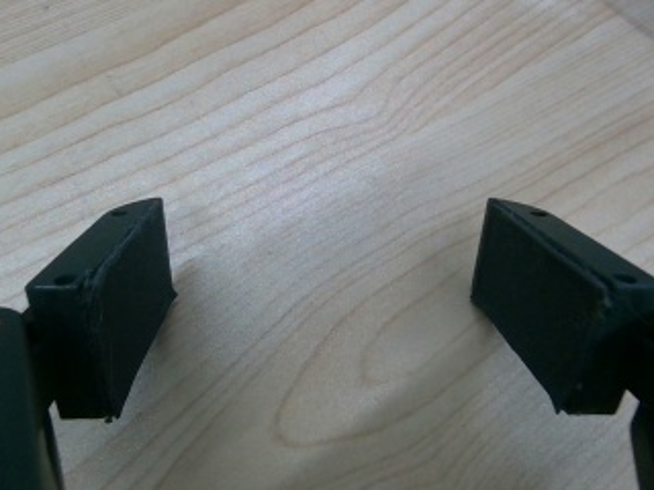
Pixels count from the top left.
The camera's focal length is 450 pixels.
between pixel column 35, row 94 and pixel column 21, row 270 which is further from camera pixel column 35, row 94
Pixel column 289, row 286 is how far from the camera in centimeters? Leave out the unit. 10.6
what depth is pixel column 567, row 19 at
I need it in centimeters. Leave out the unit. 15.3
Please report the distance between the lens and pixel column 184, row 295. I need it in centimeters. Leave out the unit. 10.3
